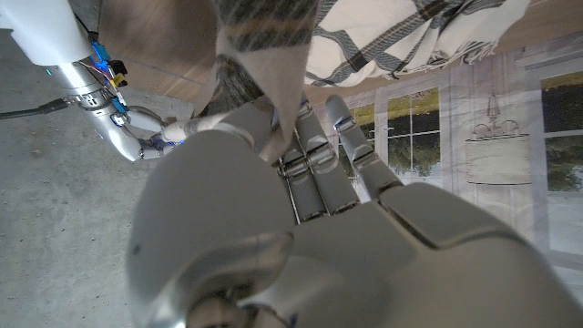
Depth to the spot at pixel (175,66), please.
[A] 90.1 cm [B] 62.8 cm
B
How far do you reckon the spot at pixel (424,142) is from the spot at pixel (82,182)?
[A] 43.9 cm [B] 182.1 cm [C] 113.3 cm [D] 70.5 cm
C
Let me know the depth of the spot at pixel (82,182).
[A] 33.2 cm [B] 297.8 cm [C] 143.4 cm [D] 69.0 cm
D
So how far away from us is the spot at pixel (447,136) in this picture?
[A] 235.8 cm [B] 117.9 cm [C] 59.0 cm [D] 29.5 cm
C
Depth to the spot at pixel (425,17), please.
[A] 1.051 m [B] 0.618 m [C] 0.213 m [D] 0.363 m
D
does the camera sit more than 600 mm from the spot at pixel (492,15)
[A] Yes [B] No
B
